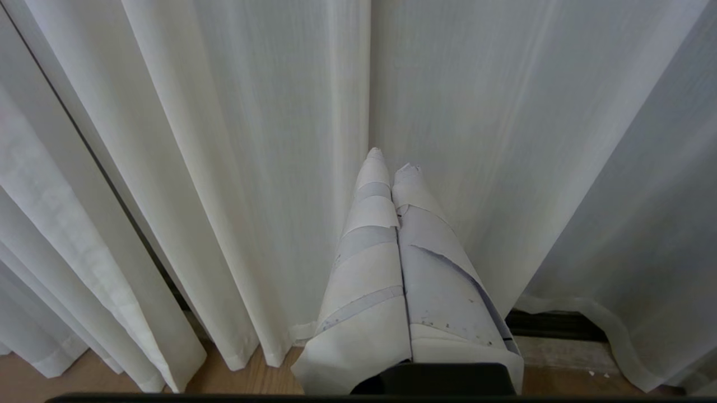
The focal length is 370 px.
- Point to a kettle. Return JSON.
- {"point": null}
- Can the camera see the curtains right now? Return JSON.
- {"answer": true}
